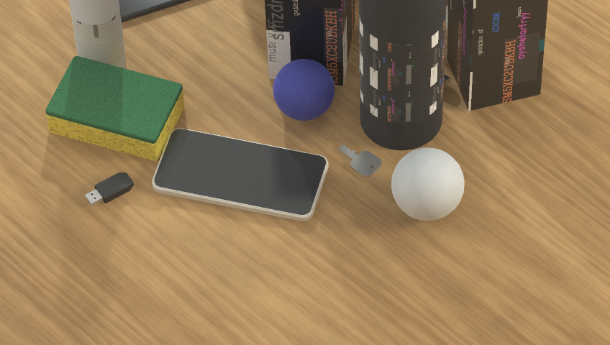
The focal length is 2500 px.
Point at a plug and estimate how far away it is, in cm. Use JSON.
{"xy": [110, 188], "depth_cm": 225.7}
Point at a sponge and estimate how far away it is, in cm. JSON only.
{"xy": [115, 108], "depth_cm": 228.2}
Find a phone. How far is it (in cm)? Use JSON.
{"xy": [240, 174], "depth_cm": 226.4}
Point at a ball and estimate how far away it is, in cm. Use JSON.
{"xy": [303, 89], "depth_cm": 226.8}
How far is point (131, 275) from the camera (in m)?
2.21
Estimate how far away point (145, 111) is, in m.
2.28
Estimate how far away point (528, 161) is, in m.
2.28
